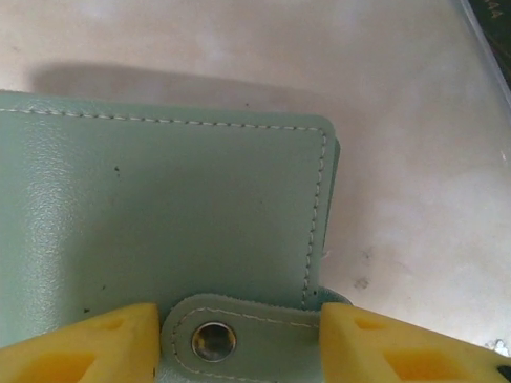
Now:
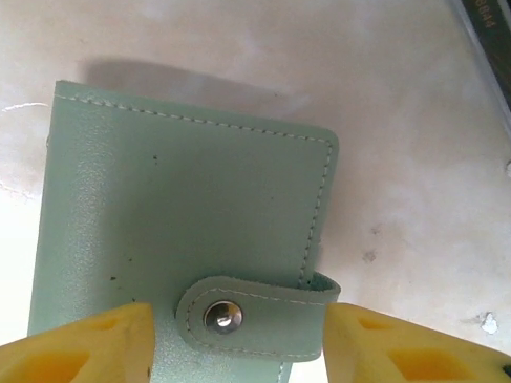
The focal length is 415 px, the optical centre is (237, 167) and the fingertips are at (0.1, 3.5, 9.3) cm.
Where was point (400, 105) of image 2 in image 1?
[393, 110]
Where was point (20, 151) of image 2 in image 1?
out of view
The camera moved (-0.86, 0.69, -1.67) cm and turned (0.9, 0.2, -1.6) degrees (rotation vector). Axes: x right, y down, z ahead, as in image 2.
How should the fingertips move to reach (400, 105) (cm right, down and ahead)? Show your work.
Match in image 1: (393, 110)
Lens distortion: small
Corrected for the turn = (393, 110) rotated by (-0.9, -0.2, 1.6) degrees = (392, 121)
Shift in y = 121 − 105 = 16 px
Pixels from centre = 121 − 167 = -46 px
Depth = (focal length × move down − pixels from centre × move ahead) / shift = (415 × 0.69 − (-46) × (-1.67)) / 16 = (286.35 − 76.82) / 16 = 209.53 / 16 = 13.1 cm
Right of the camera = (x − centre x) × depth / focal length = (400 − 237) × 13.1 / 415 = 5.1 cm
Down from the camera = (y − centre y) × depth / focal length = (105 − 167) × 13.1 / 415 = -2.0 cm
Offset = (right, down, depth) − fingertips = (5.1, -2.0, 13.1) − (0.1, 3.5, 9.3) = (5.0, -5.5, 3.8) cm
If I closed now, would that point be between the fingertips? no
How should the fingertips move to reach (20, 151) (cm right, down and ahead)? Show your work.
Match in image 1: out of view, so can't triangulate
Estimated depth ≈ 11.4 cm
Right of the camera = (x − centre x) × depth / focal length = (20 − 237) × 11.4 / 415 = -6.0 cm
Down from the camera = (y − centre y) × depth / focal length = (151 − 167) × 11.4 / 415 = -0.4 cm
Offset = (right, down, depth) − fingertips = (-6.0, -0.4, 11.4) − (0.1, 3.5, 9.3) = (-6.1, -3.9, 2.1) cm
If I closed now, would that point be between the fingertips? no
